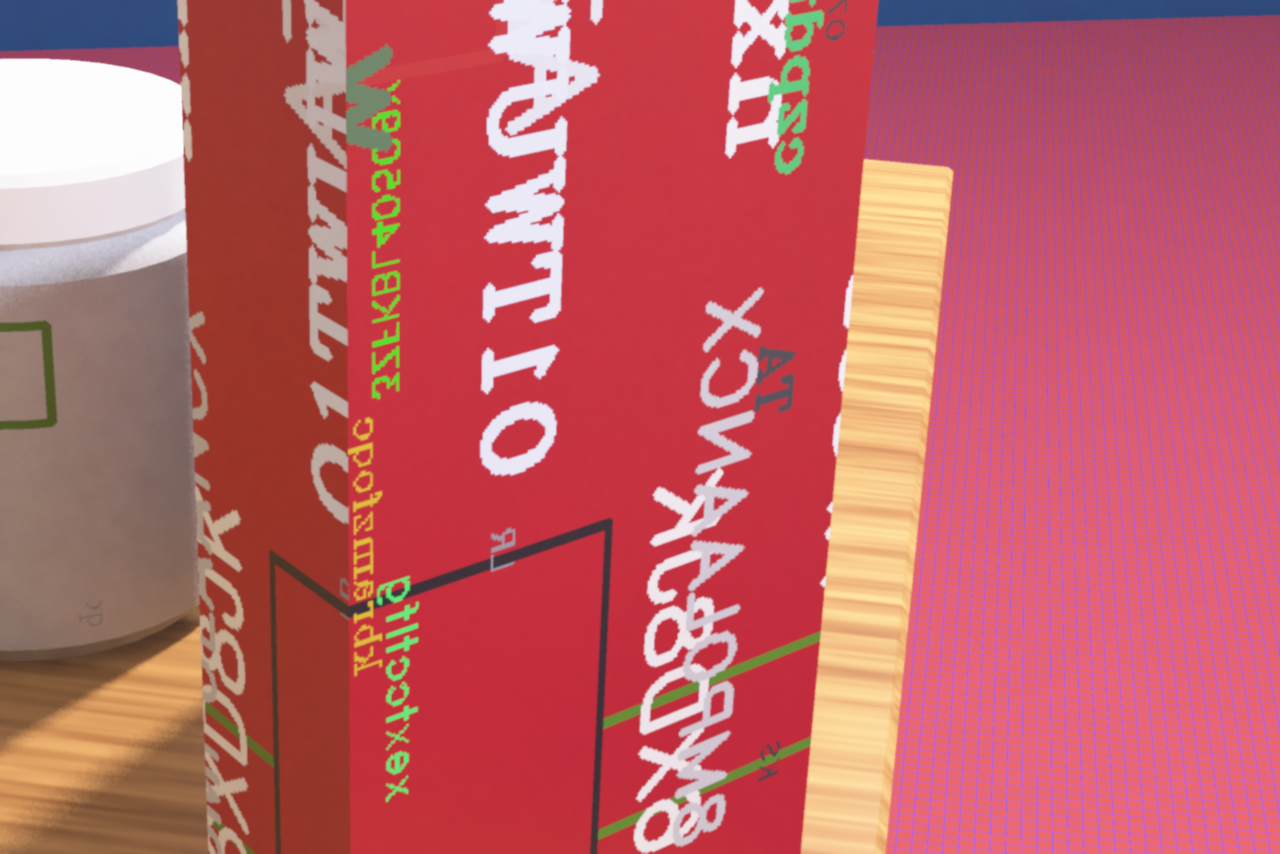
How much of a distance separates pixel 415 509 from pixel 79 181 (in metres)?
0.155

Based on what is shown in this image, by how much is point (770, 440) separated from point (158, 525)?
0.166 metres

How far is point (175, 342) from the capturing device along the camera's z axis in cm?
46.5

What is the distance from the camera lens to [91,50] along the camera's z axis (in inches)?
153.08

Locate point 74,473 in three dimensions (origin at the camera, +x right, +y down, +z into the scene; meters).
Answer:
(-0.110, 0.009, 0.461)

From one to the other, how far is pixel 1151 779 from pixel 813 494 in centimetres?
176.3

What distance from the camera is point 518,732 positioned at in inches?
13.64

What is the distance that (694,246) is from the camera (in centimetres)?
33.4

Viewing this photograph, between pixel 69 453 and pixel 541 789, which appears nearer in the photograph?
pixel 541 789

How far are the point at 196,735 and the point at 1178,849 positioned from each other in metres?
1.622

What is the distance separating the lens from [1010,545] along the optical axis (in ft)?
8.024

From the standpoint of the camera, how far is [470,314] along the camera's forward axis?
1.022ft

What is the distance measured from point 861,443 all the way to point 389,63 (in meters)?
0.322

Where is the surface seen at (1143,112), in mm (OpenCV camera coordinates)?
(818, -511, 3850)

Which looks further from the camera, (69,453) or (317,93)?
(69,453)

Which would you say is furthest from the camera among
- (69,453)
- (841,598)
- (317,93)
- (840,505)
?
(840,505)

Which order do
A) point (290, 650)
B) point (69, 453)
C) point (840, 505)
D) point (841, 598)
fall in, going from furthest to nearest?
point (840, 505)
point (841, 598)
point (69, 453)
point (290, 650)

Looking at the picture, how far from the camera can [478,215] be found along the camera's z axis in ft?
1.005

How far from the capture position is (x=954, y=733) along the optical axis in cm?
211.2

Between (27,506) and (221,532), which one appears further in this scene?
(27,506)

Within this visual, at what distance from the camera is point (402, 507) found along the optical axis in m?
0.316

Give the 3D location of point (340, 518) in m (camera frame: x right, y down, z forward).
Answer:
(-0.039, 0.012, 0.312)

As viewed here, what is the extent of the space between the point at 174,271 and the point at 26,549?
6.2 cm
